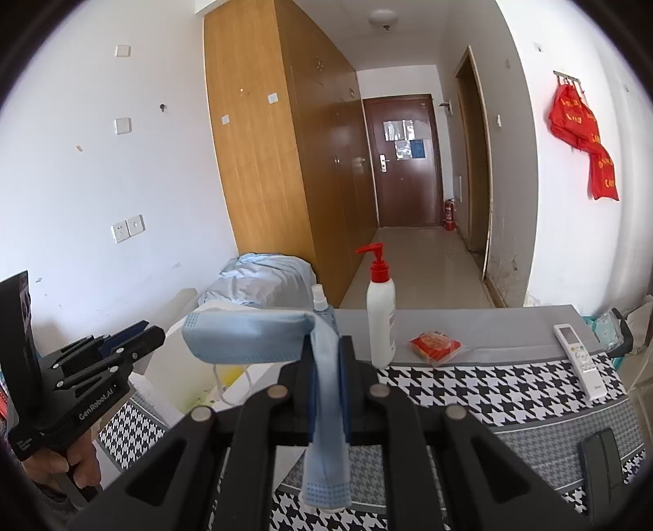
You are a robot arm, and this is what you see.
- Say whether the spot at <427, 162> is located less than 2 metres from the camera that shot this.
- no
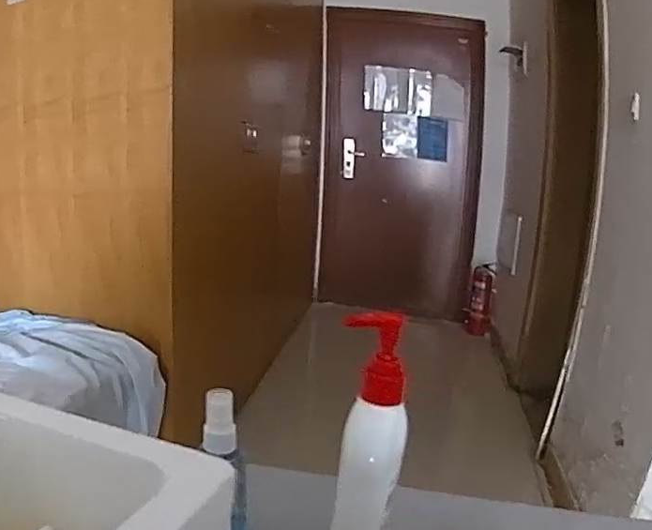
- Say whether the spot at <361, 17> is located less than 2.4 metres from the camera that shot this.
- no
